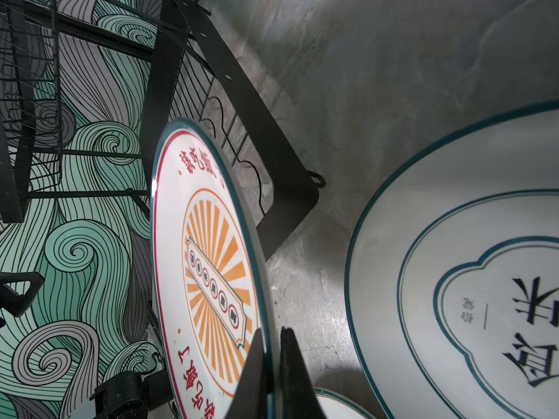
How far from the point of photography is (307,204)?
205 mm

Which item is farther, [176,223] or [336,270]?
[336,270]

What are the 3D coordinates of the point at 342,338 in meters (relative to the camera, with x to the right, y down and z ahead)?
(0.056, 0.108, 0.215)

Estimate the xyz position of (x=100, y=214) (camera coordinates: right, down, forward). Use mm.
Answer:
(-516, 14, 655)

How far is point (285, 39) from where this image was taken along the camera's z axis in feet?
0.88

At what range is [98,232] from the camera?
658 millimetres

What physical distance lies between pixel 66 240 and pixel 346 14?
0.80m

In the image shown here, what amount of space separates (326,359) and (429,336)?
0.325ft

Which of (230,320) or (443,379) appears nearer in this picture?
(230,320)

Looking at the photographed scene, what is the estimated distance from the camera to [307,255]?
245 mm

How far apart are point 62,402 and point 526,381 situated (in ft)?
3.42

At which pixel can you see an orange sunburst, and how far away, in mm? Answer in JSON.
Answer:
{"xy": [208, 254], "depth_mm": 160}

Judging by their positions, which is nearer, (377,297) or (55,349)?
(377,297)

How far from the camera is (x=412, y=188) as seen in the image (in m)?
0.17

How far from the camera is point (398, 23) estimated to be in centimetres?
18.0

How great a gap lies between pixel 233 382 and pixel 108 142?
746 mm

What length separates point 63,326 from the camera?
2.101 feet

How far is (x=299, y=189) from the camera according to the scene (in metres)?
0.20
